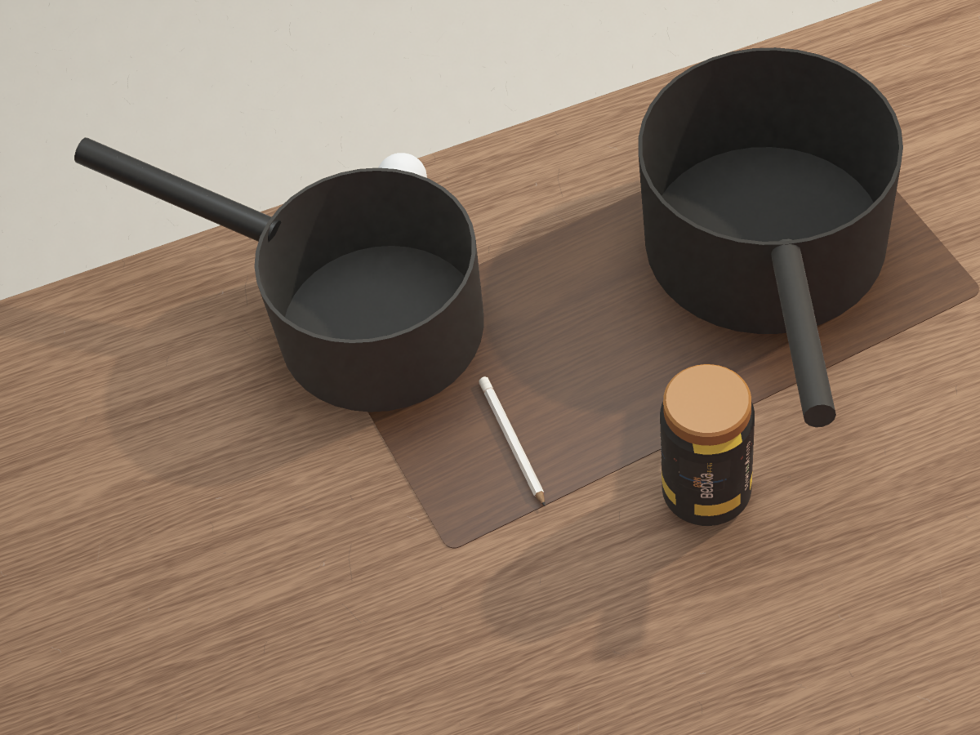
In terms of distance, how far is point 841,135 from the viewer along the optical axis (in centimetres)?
155.5

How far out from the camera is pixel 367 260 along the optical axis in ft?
5.16

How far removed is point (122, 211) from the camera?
2605 mm

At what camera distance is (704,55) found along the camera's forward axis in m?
2.68

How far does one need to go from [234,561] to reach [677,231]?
412 millimetres

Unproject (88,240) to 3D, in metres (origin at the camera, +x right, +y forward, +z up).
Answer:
(-0.540, 2.580, 0.171)

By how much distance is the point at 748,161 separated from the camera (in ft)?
5.24

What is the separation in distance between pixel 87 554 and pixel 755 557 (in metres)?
0.50

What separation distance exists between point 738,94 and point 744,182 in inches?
2.98

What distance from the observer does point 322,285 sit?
156.2 centimetres

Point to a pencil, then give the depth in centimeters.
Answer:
[512,439], 145.5 centimeters

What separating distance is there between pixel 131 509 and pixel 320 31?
56.66 inches

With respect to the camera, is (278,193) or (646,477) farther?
(278,193)

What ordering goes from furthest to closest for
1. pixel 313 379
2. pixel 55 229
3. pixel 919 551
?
1. pixel 55 229
2. pixel 313 379
3. pixel 919 551

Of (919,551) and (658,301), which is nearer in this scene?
(919,551)

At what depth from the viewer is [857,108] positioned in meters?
1.52

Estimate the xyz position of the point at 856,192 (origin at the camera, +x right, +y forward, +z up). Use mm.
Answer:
(299, 1568, 143)

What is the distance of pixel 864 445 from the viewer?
1.43 m
